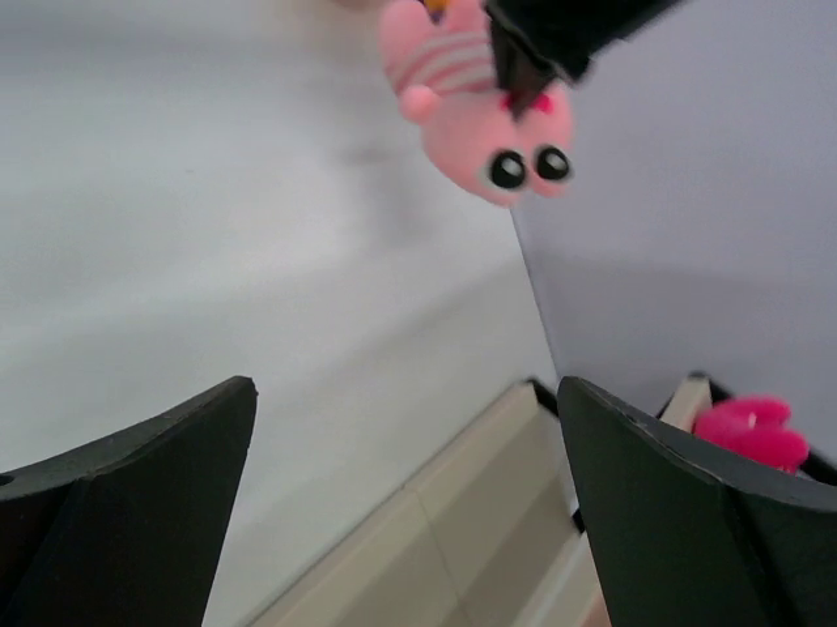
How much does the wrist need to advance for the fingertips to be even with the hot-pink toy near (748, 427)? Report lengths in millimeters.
116 mm from the fingertips.
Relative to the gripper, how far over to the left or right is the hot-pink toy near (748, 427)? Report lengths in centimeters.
Just about 27.4 cm to the right.
